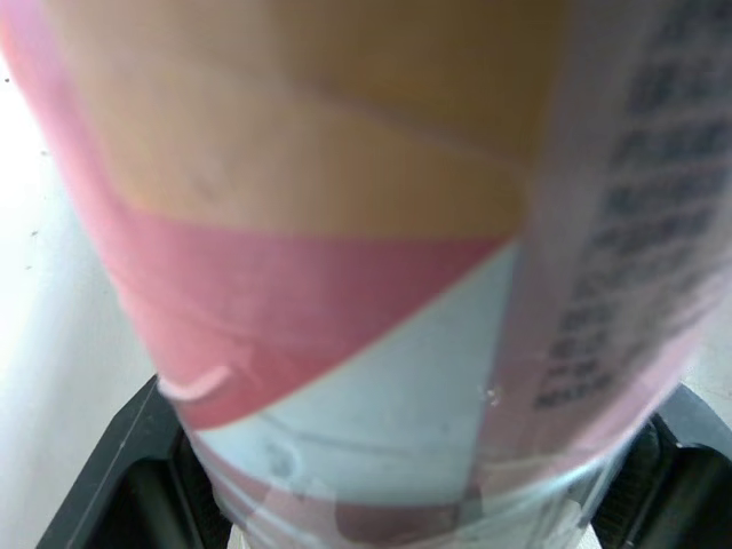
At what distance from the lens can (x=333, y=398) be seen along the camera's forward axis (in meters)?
0.06

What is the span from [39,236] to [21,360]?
0.04 metres

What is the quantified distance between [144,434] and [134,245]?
2.7 centimetres

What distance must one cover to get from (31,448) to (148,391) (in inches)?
2.70

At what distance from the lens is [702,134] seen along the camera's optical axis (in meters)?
0.05

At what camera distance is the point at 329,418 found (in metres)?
0.06

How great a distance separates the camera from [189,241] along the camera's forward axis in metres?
0.05

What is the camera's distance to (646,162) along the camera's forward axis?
0.06 metres

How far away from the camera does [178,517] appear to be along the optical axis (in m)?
0.07

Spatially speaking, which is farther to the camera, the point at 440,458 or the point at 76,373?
the point at 76,373

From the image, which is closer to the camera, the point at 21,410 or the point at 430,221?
the point at 430,221

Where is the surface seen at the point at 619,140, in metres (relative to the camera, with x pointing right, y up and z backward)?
(0.030, 0.016, -0.054)

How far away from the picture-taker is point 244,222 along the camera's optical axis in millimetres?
51

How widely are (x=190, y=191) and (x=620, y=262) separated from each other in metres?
0.06

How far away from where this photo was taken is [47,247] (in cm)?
13.5

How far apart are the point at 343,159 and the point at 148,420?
49 millimetres

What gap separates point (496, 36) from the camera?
0.04 meters

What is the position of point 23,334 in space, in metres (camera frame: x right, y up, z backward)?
(-0.096, -0.017, -0.124)

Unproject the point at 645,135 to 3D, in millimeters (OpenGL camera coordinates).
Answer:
(35, 17, -55)

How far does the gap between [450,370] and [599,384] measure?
0.076 ft

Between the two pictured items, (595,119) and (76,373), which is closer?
(595,119)
